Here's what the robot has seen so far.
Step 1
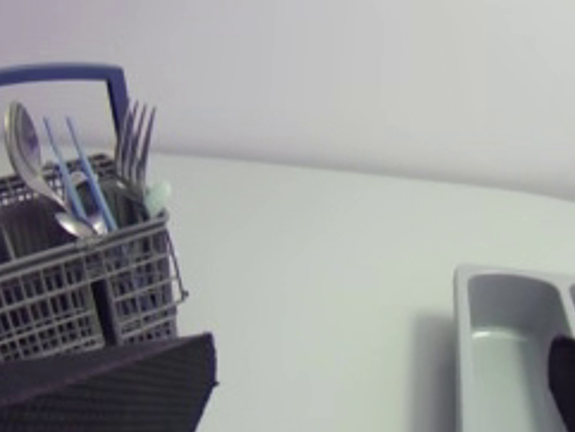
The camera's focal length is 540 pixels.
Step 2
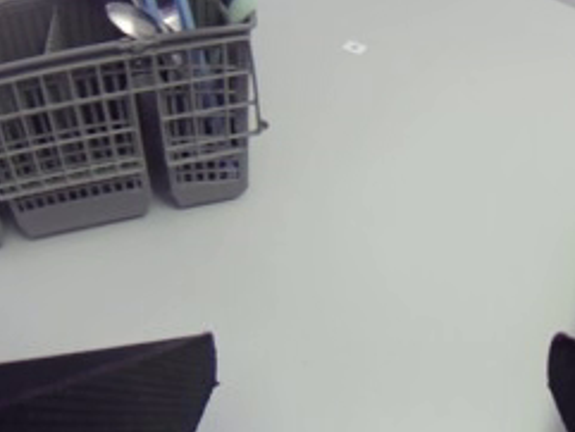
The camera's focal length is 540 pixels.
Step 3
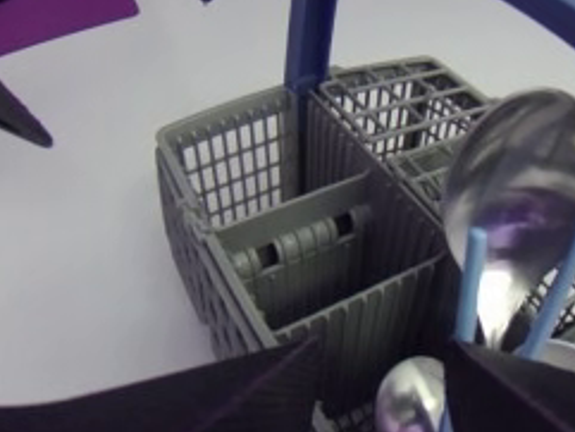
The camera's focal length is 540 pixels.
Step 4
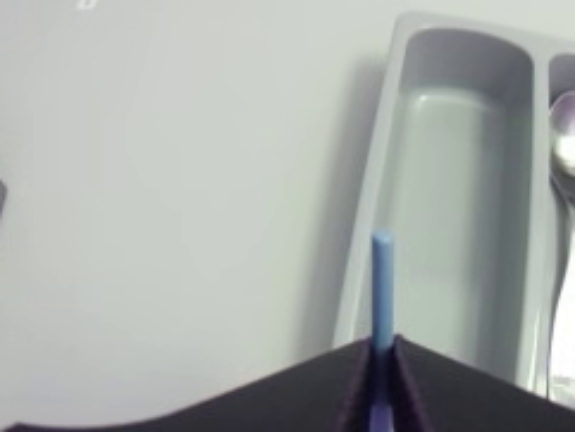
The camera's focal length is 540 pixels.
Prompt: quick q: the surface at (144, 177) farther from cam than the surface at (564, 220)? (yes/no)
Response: yes

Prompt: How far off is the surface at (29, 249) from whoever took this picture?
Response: 33.0 cm

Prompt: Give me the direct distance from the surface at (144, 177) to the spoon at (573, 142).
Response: 27.2 cm

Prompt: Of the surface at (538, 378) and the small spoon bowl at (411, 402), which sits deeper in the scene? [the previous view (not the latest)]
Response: the small spoon bowl at (411, 402)

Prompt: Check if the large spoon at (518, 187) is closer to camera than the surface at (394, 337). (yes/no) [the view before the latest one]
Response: yes

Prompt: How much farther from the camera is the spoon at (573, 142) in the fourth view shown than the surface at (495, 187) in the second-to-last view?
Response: 17.7 cm

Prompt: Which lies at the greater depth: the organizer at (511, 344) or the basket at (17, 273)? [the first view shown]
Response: the organizer

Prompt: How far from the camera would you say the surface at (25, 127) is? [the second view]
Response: 26.6 cm

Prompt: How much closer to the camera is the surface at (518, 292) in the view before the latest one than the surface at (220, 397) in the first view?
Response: 23.5 cm

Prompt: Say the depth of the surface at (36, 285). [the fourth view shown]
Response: 31.8 cm

